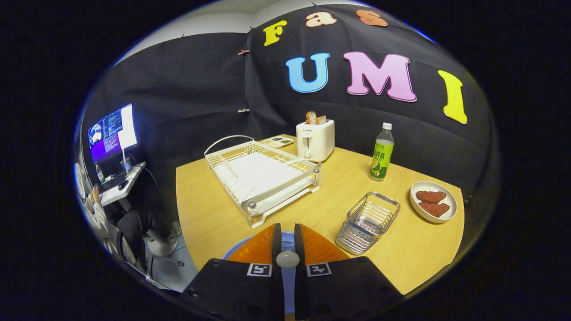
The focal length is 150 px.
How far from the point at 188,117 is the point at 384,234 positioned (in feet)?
4.130

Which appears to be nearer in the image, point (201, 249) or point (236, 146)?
point (201, 249)

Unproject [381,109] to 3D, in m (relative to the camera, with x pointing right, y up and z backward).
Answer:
(0.420, 0.302, -0.522)

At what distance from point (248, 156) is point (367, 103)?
627 millimetres

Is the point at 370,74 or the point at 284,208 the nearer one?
the point at 284,208

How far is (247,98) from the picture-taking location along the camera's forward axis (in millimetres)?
1052

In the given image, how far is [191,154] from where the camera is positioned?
946mm

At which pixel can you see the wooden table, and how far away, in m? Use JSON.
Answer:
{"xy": [214, 209], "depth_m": 0.359}

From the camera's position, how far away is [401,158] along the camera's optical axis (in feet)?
1.801

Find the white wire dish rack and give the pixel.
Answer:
(261,176)

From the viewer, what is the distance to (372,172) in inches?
16.51

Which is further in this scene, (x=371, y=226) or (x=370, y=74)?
(x=370, y=74)

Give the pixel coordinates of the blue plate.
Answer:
(288, 240)

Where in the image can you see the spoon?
(287, 259)

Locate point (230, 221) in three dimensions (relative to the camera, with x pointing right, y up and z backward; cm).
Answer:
(-14.8, -15.8, -31.9)

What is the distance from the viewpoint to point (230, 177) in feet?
1.589

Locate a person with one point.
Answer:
(100,214)

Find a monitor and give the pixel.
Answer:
(111, 133)

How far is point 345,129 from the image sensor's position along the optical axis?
27.74 inches

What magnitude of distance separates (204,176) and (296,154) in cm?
42.4

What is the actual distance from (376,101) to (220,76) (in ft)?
3.594

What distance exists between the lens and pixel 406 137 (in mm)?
493

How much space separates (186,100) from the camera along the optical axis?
2.480ft
